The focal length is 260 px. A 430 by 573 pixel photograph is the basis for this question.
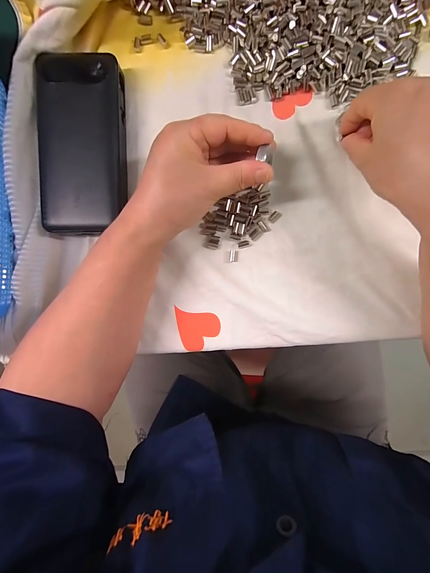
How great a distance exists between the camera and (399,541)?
14.3 cm

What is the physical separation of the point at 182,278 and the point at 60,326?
10.9cm

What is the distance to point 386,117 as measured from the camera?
17.2cm

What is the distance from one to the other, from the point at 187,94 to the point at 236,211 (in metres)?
0.12

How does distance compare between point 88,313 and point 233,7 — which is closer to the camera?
point 88,313

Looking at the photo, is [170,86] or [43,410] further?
[170,86]

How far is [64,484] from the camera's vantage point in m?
0.17

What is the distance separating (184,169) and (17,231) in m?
0.18

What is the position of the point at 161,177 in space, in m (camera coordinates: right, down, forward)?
(-0.038, -0.079, 0.185)

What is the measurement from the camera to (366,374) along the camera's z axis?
38.6cm

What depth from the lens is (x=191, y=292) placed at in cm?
24.9

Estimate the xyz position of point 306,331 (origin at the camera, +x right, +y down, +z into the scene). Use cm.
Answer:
(8.8, 4.3, 24.7)

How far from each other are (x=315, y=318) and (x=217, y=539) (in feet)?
0.59

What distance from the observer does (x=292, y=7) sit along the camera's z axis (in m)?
0.23

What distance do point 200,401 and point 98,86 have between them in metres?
0.41

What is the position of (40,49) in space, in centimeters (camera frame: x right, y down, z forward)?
(-14.8, -20.2, 21.8)

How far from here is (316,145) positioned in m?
0.24

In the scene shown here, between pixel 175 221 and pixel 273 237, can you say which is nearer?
pixel 175 221

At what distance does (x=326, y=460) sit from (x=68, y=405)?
0.691 ft

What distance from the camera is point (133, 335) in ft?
0.74

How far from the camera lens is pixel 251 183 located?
198 millimetres
